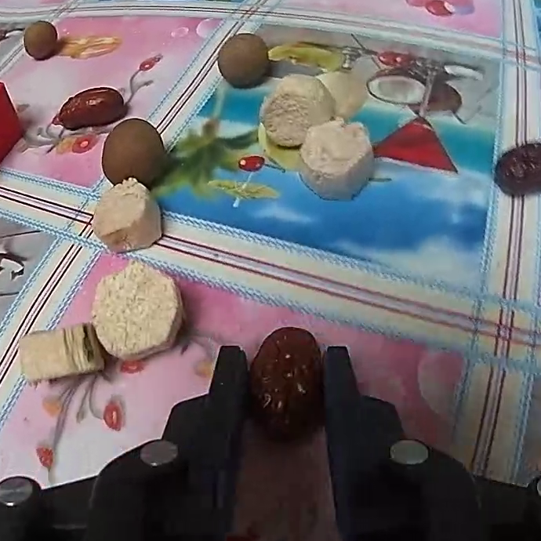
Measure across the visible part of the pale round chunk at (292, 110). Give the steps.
Physical size ~ 2.7 cm
Edge pixels: (266, 133), (322, 84)
Apparent size = sqrt((322 - 266)**2 + (133 - 84)**2) = 74 px
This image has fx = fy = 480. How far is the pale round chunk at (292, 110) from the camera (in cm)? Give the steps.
Depth = focal length * physical size / apparent size = 480 * 2.7 / 74 = 17.5 cm
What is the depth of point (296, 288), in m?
0.146
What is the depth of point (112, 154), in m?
0.163
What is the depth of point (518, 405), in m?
0.117
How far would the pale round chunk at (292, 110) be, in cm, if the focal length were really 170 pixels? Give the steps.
Depth = focal length * physical size / apparent size = 170 * 2.7 / 74 = 6.2 cm
